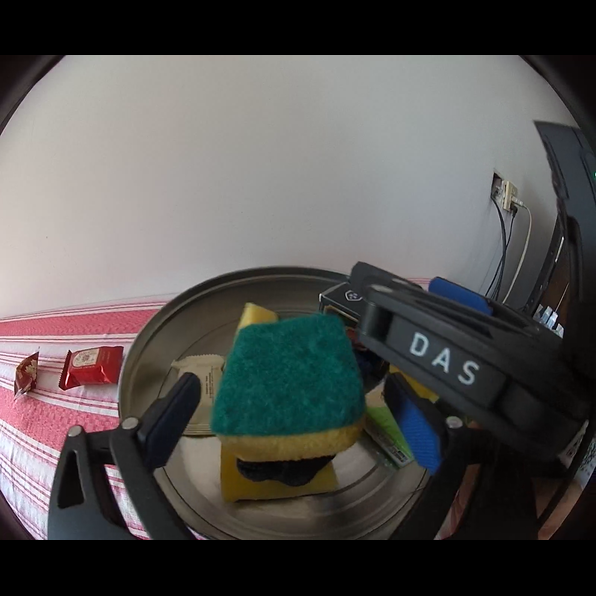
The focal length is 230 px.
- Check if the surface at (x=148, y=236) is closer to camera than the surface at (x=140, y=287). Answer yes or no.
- yes
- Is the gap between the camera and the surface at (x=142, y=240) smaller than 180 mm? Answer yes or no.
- no
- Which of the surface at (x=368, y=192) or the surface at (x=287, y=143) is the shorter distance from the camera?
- the surface at (x=287, y=143)
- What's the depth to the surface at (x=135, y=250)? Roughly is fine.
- about 254 mm
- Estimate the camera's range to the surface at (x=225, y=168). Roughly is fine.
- about 227 mm
